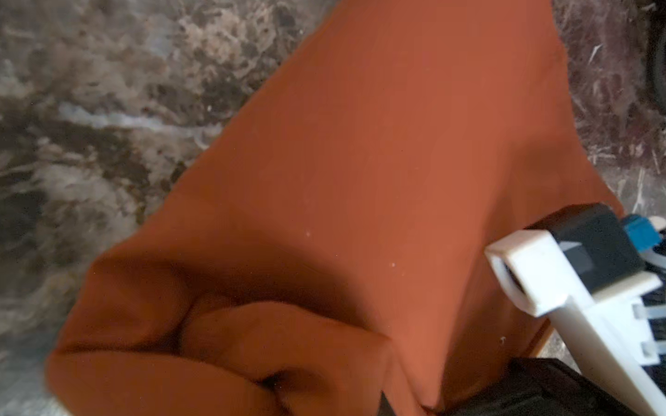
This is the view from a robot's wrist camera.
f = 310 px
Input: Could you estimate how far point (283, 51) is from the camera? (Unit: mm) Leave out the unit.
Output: 113
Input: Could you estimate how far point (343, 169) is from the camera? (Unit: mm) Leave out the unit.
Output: 120
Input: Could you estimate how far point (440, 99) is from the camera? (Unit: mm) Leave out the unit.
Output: 139
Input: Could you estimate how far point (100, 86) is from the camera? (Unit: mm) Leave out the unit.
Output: 87
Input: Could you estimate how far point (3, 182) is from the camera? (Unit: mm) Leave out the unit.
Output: 78
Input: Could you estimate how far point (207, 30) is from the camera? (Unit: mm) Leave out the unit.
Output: 100
